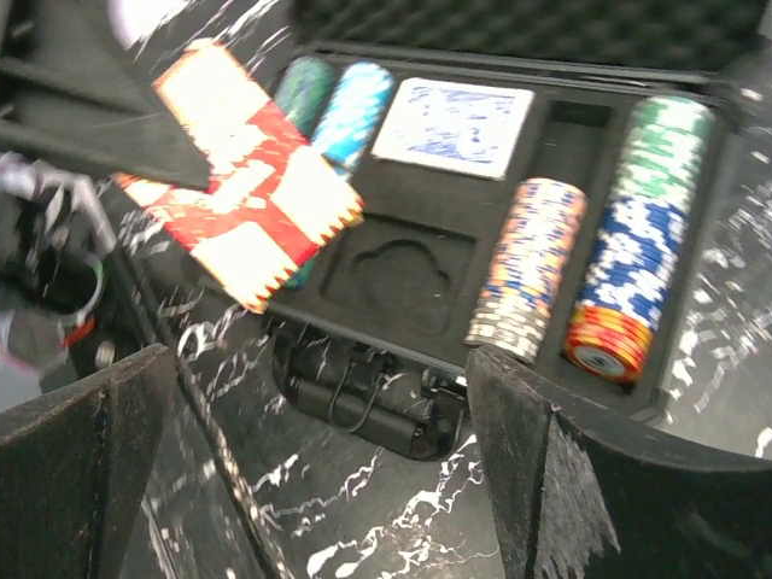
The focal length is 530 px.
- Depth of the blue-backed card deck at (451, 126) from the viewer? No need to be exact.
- 35 centimeters
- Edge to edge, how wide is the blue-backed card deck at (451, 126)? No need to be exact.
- 9 centimeters
